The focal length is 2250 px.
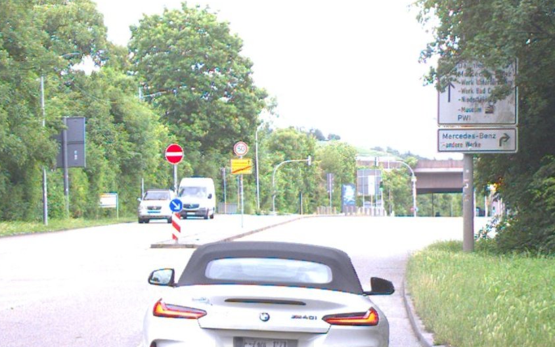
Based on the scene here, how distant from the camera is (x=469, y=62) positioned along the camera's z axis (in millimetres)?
47353

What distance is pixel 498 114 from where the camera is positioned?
52760mm

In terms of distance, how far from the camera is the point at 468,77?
174 ft

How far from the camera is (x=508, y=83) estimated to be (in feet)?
173

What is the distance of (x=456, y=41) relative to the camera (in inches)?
1840

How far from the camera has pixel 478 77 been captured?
5284 centimetres

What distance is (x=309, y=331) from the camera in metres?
15.7

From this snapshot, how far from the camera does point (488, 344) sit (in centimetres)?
2234

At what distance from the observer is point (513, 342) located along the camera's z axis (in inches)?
847
